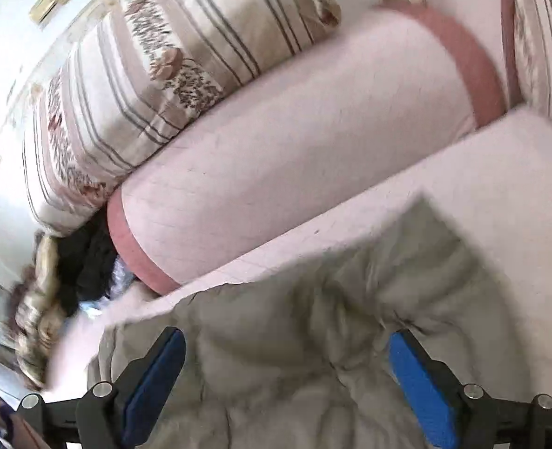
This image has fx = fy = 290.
> Need depth of the spot at (x=86, y=236) from the camera. (Unit: centimeters) Number only.
61.7
> How far from the camera would you say the spot at (x=198, y=264) is in centimeters? Number only.
50.9
> Quick check: how far is the spot at (x=81, y=190) from the spot at (x=360, y=95) in centimeters? Number only.
54.5
> The spot at (x=272, y=7) vs the spot at (x=81, y=190): is the first one nearer the camera? Return a boolean.
true
> Looking at this photo, what's the depth of the spot at (x=102, y=327) in centimeters? Number only.
53.4
> Based on this photo, what's the distance between the spot at (x=260, y=140) and the spot at (x=198, y=264) in centimeters? Number only.
24.7
